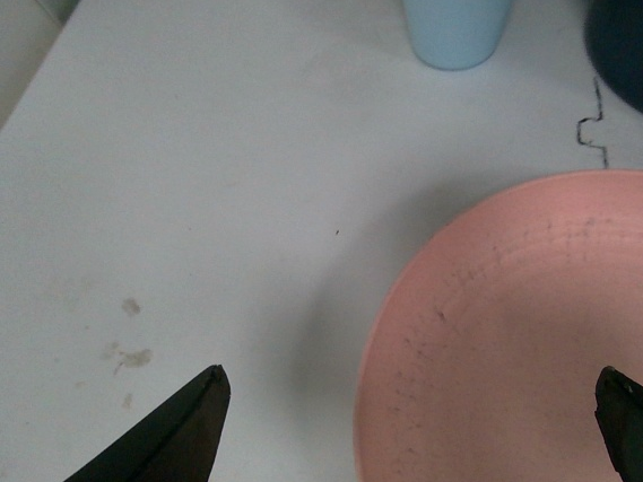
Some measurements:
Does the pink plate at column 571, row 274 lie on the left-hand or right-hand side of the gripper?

Pretty sure it's right.

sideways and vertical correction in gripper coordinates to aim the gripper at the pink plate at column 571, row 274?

It's 93 mm to the right and 40 mm down.

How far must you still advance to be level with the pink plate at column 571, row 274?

About 112 mm along the axis.

